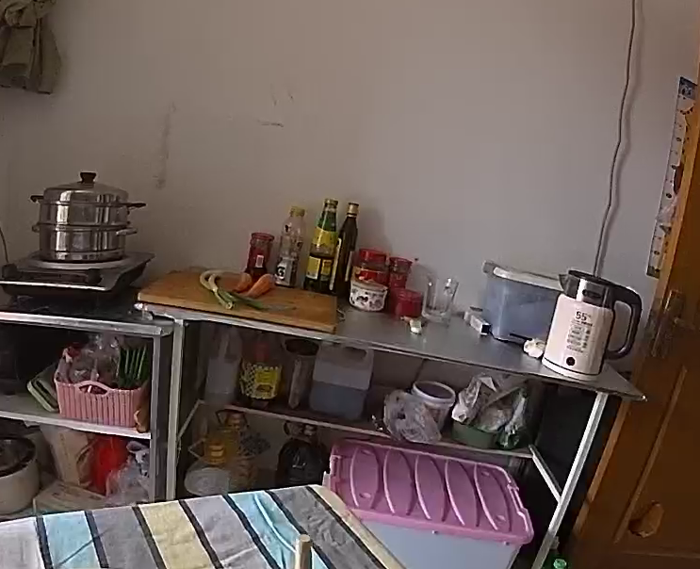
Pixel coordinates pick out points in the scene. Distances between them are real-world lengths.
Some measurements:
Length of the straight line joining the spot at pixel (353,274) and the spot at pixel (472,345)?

roughly 1.3 ft

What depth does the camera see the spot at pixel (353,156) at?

5.3 ft.

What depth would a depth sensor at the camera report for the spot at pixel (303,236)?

5.4 ft, roughly.

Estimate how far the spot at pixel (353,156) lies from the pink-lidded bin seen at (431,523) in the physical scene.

Estimated: 3.3 ft.

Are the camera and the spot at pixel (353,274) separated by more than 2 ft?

yes

